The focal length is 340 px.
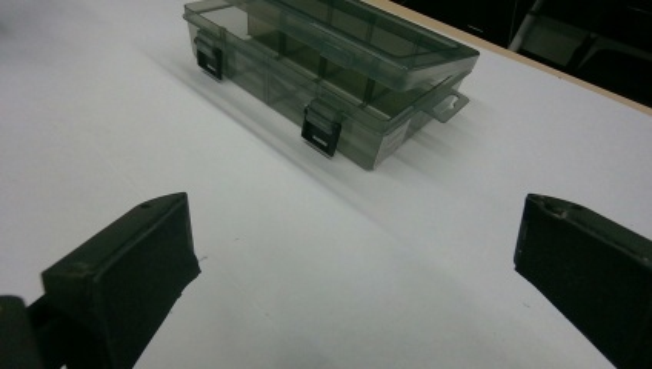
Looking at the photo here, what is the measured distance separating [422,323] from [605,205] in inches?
6.68

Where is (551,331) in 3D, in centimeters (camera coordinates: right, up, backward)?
(10.8, -7.0, -15.8)

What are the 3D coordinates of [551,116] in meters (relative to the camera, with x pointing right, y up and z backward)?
(0.202, 0.061, -0.296)

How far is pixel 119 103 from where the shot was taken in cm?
23.2

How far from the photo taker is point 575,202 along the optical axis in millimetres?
226

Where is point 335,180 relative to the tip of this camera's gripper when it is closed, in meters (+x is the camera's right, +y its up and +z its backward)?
(-0.002, 0.009, -0.096)

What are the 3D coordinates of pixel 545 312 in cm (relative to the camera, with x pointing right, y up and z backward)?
(10.9, -6.4, -16.4)

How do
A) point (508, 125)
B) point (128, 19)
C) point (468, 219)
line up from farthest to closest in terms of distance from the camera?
point (128, 19) → point (508, 125) → point (468, 219)

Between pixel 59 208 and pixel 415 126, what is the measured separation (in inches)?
8.59

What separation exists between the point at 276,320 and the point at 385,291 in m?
0.053

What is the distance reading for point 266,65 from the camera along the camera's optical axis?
8.91 inches

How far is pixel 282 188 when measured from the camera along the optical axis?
7.82 inches

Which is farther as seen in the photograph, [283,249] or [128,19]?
[128,19]

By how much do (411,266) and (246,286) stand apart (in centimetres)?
8.3

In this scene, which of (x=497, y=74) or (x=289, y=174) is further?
(x=497, y=74)

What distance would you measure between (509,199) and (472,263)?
0.212ft

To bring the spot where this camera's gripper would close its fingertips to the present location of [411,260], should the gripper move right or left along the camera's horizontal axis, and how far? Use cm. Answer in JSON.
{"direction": "right", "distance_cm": 3.6}

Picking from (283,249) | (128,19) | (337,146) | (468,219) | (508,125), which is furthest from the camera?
(128,19)

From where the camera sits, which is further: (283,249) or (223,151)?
(223,151)

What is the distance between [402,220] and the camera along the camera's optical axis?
0.193m

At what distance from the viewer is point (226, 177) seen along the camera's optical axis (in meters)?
0.198

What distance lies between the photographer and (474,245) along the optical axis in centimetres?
18.8

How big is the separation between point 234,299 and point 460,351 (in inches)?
4.05

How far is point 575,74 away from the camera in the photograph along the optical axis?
95.8cm

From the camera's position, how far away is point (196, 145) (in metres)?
0.214

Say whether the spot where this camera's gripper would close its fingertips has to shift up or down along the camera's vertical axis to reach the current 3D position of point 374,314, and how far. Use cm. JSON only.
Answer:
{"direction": "down", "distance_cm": 5.3}

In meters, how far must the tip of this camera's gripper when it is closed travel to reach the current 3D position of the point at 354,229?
0.075
